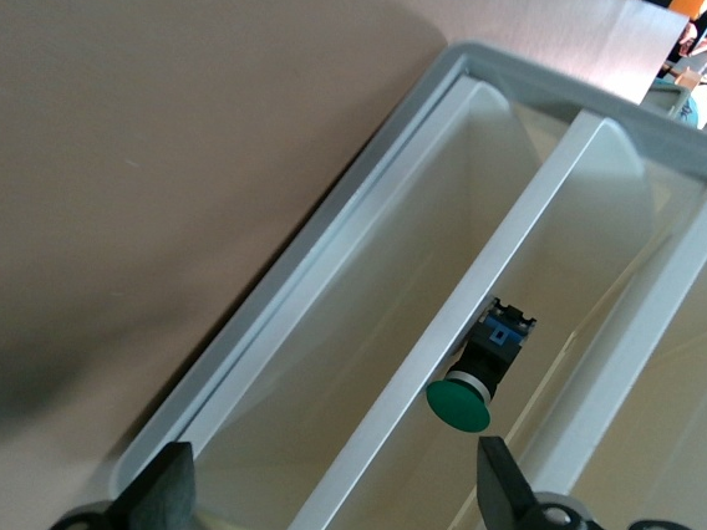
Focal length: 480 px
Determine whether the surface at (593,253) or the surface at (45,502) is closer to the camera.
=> the surface at (45,502)
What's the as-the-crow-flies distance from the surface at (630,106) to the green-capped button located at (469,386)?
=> approx. 14.9 centimetres
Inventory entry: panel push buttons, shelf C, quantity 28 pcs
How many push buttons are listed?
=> The entry lists 28 pcs.
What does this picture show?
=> A gripper's dark fingers are over a pale divided bin with a grey rim, which holds a black part with a round green cap.
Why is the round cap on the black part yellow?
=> The round cap is actually green, not yellow.
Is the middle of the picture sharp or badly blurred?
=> Fairly sharp
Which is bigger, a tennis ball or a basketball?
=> A basketball is bigger than a tennis ball.
